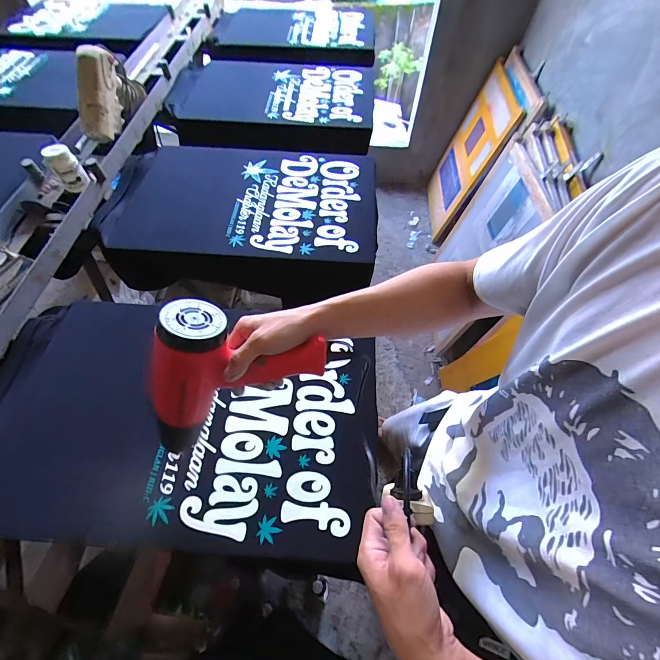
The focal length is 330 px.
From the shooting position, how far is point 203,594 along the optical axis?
3.673 ft

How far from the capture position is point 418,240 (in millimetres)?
2075

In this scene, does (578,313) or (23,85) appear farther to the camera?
(23,85)

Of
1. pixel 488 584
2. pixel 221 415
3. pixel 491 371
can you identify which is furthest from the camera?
pixel 491 371

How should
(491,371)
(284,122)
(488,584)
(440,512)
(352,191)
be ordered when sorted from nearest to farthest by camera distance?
(488,584) → (440,512) → (352,191) → (284,122) → (491,371)

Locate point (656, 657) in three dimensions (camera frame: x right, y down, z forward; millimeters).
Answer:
(171, 172, 174)

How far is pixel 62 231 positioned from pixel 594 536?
1.008 meters

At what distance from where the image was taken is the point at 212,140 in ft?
3.627

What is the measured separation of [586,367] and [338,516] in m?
0.394

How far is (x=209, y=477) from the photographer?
20.33 inches

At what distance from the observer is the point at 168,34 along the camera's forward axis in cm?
139.8

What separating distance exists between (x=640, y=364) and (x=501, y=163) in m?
1.440

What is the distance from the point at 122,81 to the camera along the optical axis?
99.2 centimetres

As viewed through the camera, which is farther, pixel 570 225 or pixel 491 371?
pixel 491 371

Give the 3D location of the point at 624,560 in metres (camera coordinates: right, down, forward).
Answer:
(0.176, 0.138, 0.199)

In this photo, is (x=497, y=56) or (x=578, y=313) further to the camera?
(x=497, y=56)

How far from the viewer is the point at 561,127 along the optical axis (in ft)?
4.071

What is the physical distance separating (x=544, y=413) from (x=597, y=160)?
4.110 feet

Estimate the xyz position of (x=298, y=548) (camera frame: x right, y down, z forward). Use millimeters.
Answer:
(-45, 312, 473)

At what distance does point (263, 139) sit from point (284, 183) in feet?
1.190

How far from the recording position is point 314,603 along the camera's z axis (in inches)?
44.94

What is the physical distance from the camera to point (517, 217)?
117.2 cm

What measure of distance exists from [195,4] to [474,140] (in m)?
1.577
